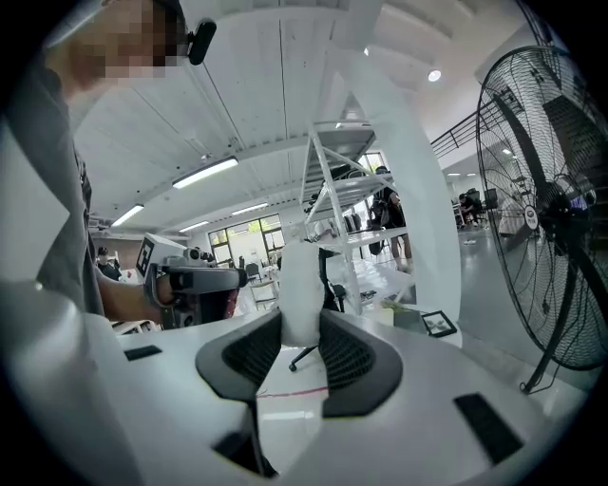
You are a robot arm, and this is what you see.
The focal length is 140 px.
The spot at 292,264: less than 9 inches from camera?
Yes.
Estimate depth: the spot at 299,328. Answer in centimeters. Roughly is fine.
10 centimeters.
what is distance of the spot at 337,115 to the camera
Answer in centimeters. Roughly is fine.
192 centimeters.
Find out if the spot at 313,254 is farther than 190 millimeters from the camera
No.
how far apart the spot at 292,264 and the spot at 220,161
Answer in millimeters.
2478 millimeters.
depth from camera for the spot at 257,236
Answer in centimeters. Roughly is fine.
474 centimeters.
